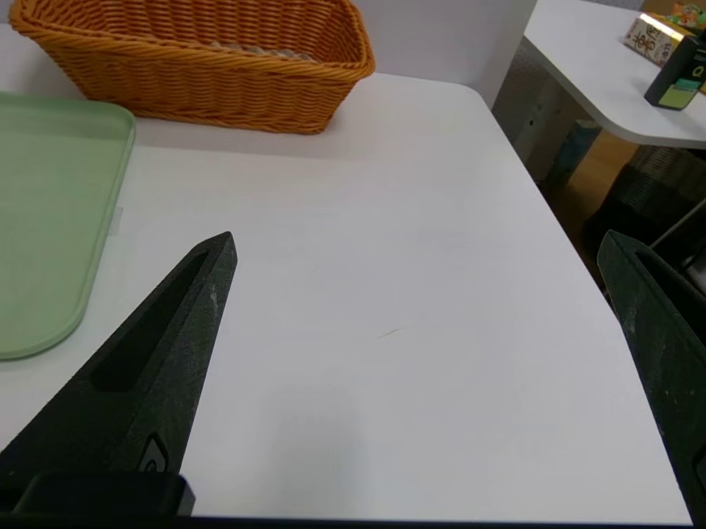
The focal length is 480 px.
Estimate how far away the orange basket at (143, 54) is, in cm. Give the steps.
Actual size ≈ 26.4 cm
Edges: (60, 66), (373, 66)
Apparent size = 373 - 60 = 313 px
Depth = focal length · actual size / apparent size = 480 · 26.4 / 313 = 40.5 cm
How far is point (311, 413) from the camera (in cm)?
28.6
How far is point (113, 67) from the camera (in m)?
0.391
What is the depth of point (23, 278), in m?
0.304
